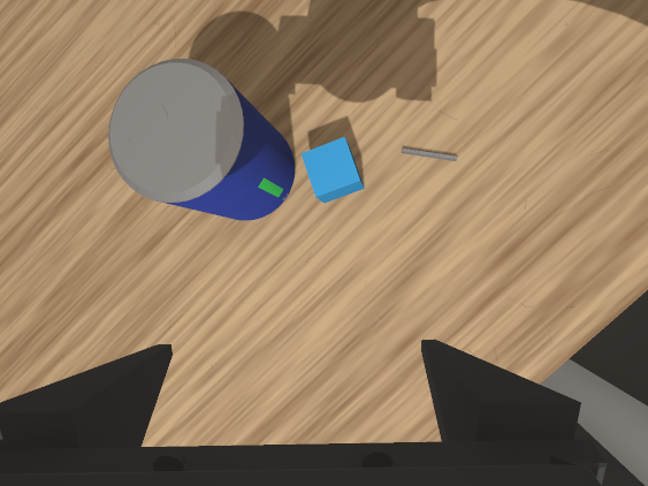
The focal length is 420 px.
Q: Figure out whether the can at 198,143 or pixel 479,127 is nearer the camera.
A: the can at 198,143
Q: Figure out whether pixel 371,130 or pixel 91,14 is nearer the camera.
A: pixel 371,130
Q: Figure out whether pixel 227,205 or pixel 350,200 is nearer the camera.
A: pixel 227,205
